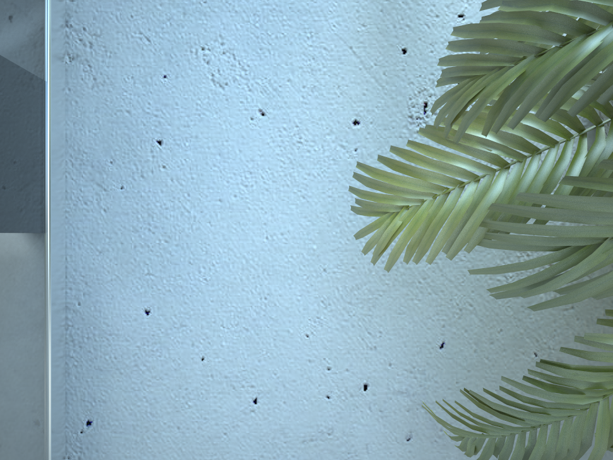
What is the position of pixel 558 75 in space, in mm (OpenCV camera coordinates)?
(176, -108, 392)

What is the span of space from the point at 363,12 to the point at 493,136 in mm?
528

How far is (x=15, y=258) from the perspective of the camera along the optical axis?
824mm

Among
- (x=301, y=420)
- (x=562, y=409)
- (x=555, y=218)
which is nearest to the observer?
(x=555, y=218)

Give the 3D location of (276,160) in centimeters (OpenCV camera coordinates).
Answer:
(-5, -12, 98)

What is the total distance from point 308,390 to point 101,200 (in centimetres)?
49

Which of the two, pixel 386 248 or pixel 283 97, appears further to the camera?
pixel 283 97

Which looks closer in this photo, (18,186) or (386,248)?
(386,248)

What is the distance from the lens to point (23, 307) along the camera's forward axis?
85 cm

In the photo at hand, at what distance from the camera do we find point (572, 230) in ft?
1.59

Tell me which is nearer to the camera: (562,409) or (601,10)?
(601,10)

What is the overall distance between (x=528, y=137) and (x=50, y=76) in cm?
76

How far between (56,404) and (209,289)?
31 centimetres

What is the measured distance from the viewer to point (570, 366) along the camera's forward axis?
1.86 feet

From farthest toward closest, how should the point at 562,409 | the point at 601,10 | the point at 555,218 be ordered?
the point at 562,409, the point at 555,218, the point at 601,10

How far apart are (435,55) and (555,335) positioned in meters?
0.53

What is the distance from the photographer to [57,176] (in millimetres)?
949

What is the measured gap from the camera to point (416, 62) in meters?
0.98

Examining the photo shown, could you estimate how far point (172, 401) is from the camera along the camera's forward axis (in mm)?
979

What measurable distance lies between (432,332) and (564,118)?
1.75 feet

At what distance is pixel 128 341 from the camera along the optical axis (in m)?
0.98

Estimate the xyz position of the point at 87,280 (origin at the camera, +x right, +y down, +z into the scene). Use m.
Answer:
(-0.38, 0.09, 0.98)

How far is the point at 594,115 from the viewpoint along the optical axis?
52 cm
